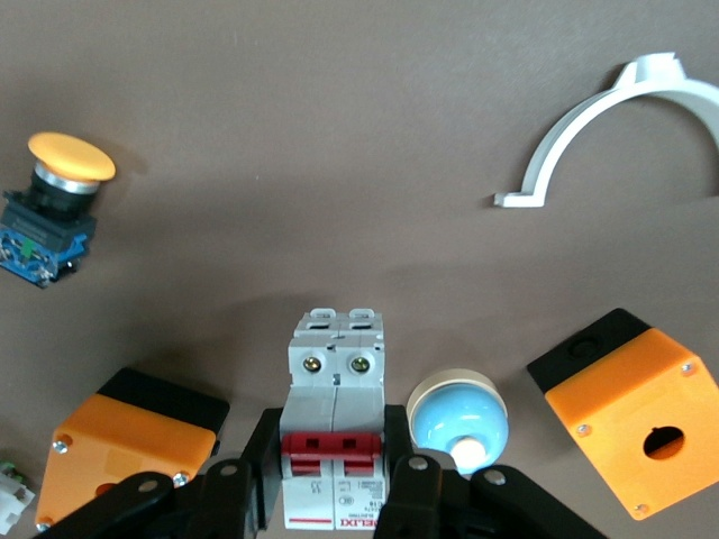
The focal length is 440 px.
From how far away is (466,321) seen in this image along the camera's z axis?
272 millimetres

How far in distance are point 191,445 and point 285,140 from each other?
180mm

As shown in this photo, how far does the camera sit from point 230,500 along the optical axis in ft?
0.327

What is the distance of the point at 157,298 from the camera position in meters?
0.271

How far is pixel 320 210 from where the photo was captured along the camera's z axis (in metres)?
0.253

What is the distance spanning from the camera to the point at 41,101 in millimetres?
237

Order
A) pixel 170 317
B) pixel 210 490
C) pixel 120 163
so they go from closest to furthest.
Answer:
pixel 210 490
pixel 120 163
pixel 170 317

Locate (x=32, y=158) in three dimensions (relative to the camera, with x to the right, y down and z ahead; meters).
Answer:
(-0.189, -0.064, 0.246)

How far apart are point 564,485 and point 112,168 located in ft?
1.176

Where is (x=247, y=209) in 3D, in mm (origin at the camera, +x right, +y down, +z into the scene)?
(-67, -36, 253)

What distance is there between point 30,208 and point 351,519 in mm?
221

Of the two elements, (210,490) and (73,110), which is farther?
(73,110)

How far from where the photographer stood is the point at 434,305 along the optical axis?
269 mm

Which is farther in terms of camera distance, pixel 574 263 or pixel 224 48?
pixel 574 263

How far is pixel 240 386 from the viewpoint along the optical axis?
288mm

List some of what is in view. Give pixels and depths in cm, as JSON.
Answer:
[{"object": "blue dome button", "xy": [458, 417], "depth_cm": 25.5}, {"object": "breaker", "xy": [333, 383], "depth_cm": 15.8}]

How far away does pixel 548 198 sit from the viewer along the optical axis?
9.79 inches

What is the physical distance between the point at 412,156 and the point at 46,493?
272mm
